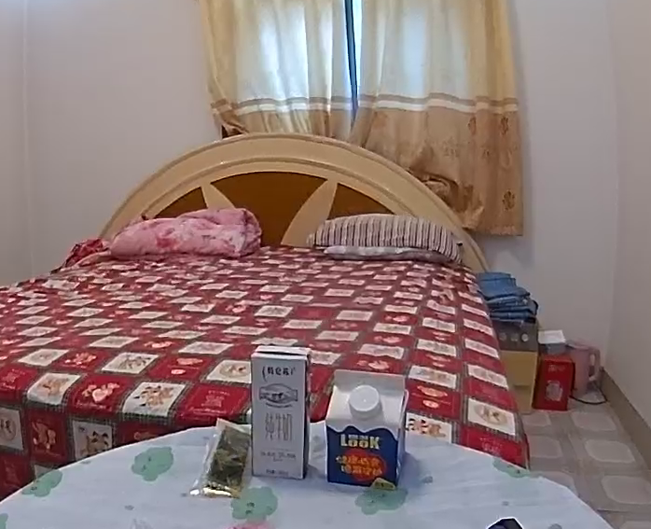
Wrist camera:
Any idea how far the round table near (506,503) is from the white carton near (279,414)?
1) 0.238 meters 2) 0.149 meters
1

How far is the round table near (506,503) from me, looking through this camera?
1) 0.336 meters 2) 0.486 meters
2

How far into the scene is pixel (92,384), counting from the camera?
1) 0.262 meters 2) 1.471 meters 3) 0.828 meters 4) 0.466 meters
3

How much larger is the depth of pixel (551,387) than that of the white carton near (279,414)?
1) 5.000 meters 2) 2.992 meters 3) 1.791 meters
3

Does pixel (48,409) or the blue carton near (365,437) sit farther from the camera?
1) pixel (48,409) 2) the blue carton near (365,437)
1

